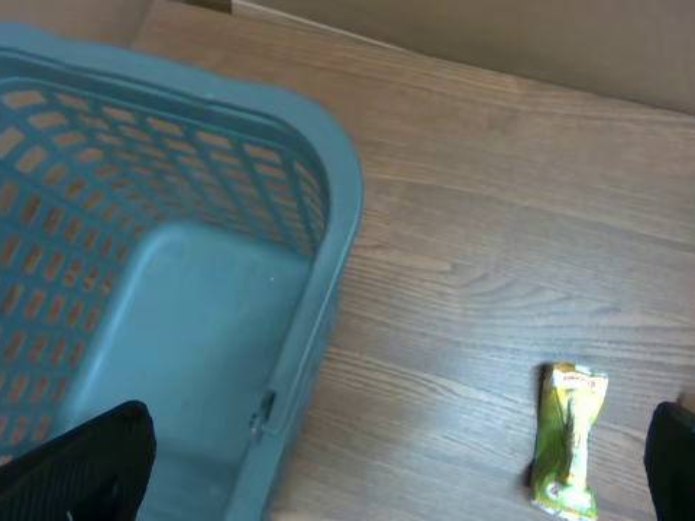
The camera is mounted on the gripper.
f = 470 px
<question>What is the depth value of pixel column 647, row 115, in centimetres? A rough figure will do.</question>
<answer>53</answer>
<question>Checking: how far is pixel column 26, row 418 from my camera right now, in centimetres? A rough figure will do.</question>
<answer>45</answer>
<question>Which sits closer to the camera, pixel column 600, row 90 or pixel column 100, row 465, in this frame?</question>
<answer>pixel column 100, row 465</answer>
<question>Determine whether pixel column 675, row 301 is positioned at a distance of less than 30 cm from the camera.</question>
<answer>no</answer>
<question>Depth estimate for pixel column 401, row 413, please. (Unit: centimetres) A rough figure will do.</question>
<answer>48</answer>
<question>Give me the depth of pixel column 536, row 372. (Unit: centimetres) A rough figure will do.</question>
<answer>47</answer>
